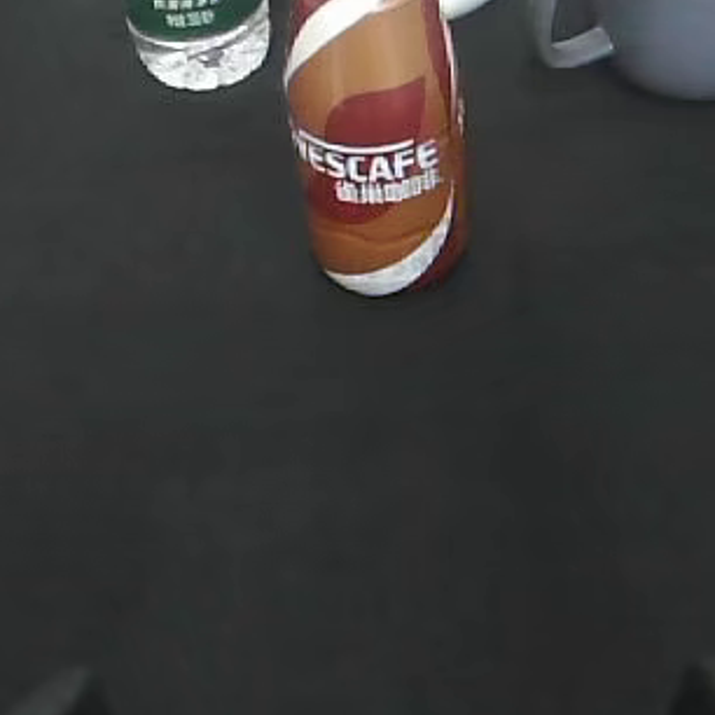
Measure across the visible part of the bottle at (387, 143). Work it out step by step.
Physical size ≈ 4.9 cm
Edges: (294, 146), (463, 141)
Size in pixels = √((463 − 294)² + (146 − 141)²) = 169 px
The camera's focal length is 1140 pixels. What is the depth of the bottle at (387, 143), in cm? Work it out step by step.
Distance = focal length × physical size / size in pixels = 1140 × 4.9 / 169 = 33.1 cm
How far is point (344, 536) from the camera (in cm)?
31.0
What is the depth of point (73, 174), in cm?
43.1
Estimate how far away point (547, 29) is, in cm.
42.5
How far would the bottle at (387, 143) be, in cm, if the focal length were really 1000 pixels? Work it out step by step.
Distance = focal length × physical size / size in pixels = 1000 × 4.9 / 169 = 29.0 cm
